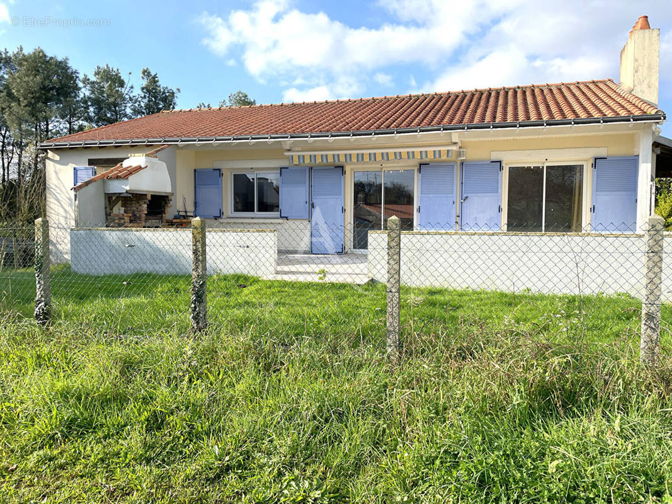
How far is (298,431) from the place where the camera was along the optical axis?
333 cm

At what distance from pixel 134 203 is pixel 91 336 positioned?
823 cm

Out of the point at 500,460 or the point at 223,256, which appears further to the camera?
the point at 223,256

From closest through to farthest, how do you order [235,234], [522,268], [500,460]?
1. [500,460]
2. [522,268]
3. [235,234]

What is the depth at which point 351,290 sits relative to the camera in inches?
308

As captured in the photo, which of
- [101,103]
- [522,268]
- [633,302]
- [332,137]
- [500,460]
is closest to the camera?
[500,460]

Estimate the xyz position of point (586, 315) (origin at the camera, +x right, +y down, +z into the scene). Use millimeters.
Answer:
(3551, 905, 6215)

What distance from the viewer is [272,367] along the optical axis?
4.18 metres

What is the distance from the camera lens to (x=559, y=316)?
4938 mm

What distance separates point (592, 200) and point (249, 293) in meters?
9.27

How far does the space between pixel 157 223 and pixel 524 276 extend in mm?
10129

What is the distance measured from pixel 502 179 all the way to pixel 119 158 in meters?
11.8

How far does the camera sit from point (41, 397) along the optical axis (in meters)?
3.80

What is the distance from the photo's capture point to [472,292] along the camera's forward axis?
26.4 feet

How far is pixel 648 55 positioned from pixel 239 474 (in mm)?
14963

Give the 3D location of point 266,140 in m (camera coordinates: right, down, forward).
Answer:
(-2.03, -3.23, 12.75)

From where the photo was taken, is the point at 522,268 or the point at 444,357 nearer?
the point at 444,357

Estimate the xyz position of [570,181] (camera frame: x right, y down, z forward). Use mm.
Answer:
(6492, -1958, 12125)

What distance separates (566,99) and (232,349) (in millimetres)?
13203

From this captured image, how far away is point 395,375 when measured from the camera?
12.6 feet

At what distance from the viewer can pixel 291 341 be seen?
15.3 ft

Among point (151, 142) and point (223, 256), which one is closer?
point (223, 256)

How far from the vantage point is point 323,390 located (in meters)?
3.65
